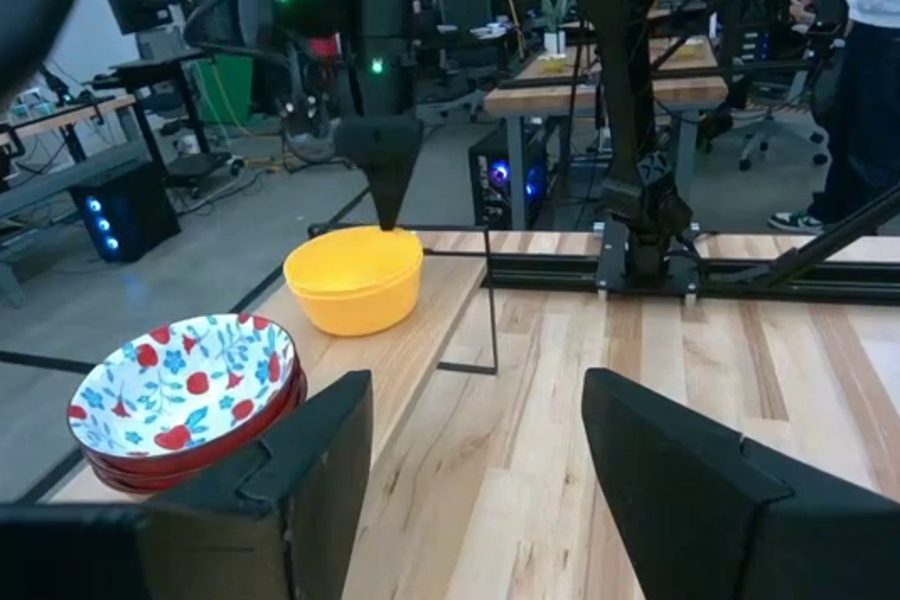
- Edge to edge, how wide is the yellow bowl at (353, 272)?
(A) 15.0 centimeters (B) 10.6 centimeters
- B
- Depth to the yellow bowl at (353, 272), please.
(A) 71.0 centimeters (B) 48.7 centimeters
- B
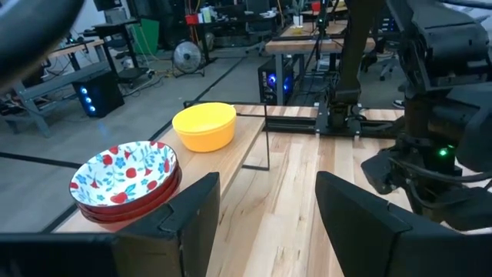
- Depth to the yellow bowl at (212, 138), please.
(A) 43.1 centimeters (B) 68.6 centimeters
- A
